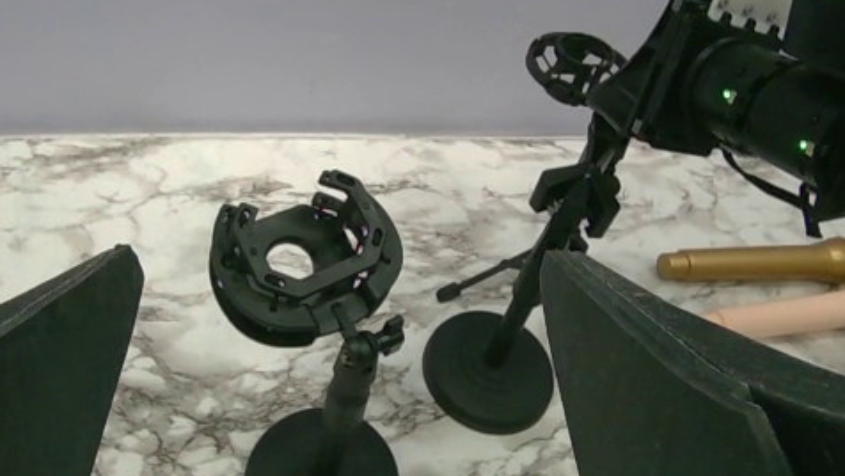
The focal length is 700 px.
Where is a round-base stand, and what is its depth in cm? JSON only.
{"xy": [494, 400], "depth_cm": 54.7}
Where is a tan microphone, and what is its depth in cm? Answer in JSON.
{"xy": [833, 261], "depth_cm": 69.8}
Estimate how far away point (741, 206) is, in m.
0.80
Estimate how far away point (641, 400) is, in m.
0.10
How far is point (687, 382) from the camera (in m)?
0.08
